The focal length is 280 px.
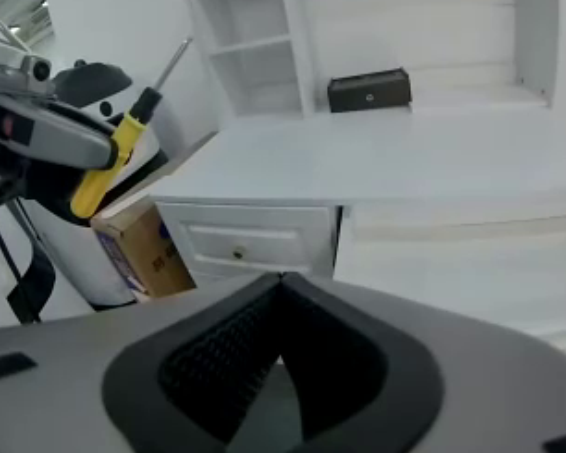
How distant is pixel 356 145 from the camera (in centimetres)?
58.7

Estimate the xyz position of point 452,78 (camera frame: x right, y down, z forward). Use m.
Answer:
(0.556, -0.447, 0.731)

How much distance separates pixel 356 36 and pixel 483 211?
64.7 cm

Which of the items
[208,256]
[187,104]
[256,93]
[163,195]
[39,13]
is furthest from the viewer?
[39,13]

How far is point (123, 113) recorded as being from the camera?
2.861 feet

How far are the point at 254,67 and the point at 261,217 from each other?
0.634 meters

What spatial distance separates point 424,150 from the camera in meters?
0.513

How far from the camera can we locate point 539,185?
14.04 inches

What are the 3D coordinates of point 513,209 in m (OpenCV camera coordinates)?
(0.441, -0.008, 0.457)

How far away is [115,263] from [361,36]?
1.032 meters

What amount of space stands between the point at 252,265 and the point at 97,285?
2.381ft

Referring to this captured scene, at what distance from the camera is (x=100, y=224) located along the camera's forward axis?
67.8 cm

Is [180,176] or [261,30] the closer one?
[180,176]

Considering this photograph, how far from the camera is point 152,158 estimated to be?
1.077m

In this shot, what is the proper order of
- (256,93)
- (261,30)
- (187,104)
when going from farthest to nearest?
(187,104), (256,93), (261,30)

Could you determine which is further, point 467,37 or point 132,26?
point 132,26

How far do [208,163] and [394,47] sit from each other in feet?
2.219

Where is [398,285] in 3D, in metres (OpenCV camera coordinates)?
(0.186, 0.102, 0.452)

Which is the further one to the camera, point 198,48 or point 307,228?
point 198,48

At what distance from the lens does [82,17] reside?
3.132 ft

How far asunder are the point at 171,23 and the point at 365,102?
0.844 metres

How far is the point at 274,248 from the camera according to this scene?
57.5 cm

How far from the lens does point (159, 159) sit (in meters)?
1.126
